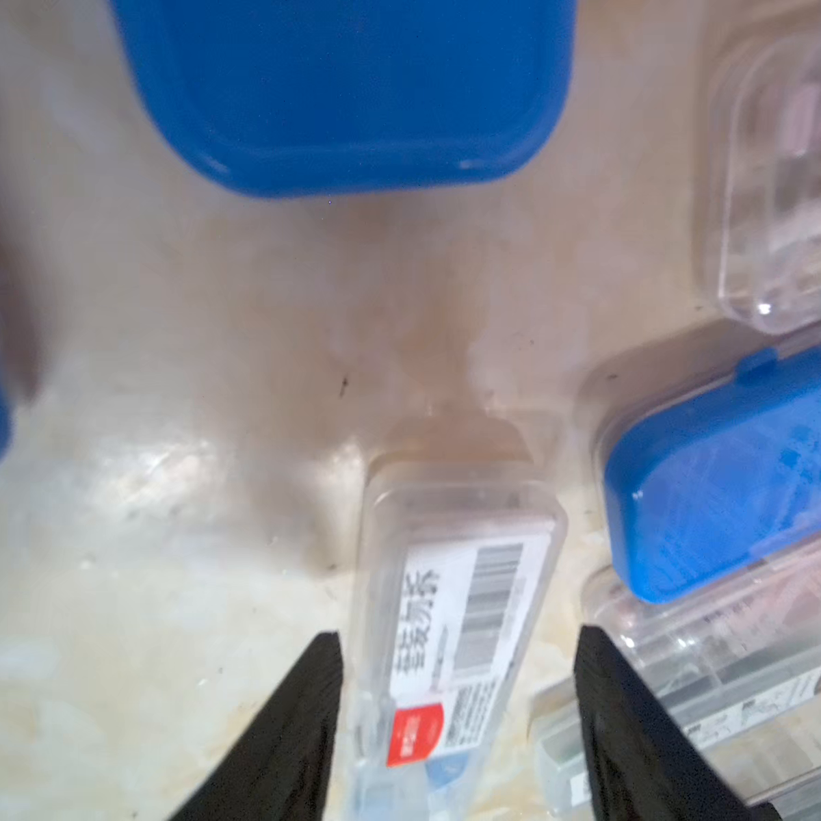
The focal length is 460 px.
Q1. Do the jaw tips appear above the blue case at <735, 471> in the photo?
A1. no

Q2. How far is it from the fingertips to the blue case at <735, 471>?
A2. about 0.073 m

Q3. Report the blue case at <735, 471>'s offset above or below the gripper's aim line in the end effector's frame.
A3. up by 0.031 m

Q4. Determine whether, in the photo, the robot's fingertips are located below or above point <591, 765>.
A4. above

